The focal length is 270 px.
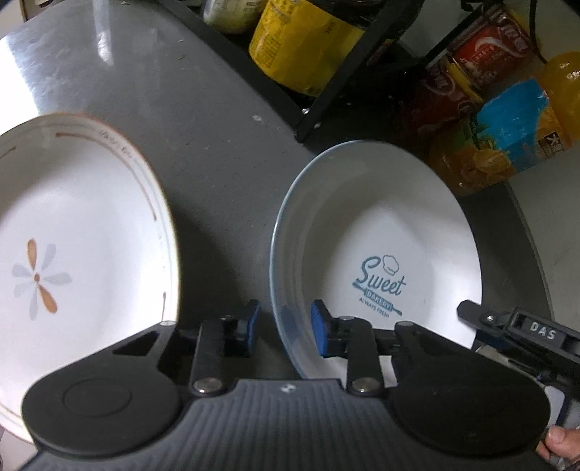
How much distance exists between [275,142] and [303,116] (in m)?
0.030

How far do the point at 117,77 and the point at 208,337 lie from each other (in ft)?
0.723

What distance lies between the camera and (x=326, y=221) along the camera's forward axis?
0.188 metres

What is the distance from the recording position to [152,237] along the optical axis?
0.130 meters

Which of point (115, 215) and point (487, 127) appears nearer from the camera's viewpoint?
point (115, 215)

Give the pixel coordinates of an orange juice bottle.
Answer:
(514, 138)

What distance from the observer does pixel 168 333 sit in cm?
8.5

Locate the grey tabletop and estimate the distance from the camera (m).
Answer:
(217, 163), 0.178 m

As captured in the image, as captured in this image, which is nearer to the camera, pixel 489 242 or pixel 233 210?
pixel 233 210

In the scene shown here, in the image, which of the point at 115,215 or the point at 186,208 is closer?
the point at 115,215

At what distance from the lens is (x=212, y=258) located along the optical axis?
0.162 metres

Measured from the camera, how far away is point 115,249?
133mm

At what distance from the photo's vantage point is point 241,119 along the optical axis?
0.634ft

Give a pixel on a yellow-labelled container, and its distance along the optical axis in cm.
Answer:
[301, 47], 14.7 cm

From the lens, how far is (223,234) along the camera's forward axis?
6.63 inches

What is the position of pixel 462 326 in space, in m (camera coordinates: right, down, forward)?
(0.150, 0.072, 0.188)

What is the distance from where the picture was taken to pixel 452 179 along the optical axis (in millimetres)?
245

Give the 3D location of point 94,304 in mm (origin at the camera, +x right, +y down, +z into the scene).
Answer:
(-110, 36, 123)

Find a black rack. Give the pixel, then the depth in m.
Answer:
[326, 98], 0.160 m

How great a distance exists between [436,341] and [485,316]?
0.124 m

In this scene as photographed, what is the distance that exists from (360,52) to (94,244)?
18.8 cm
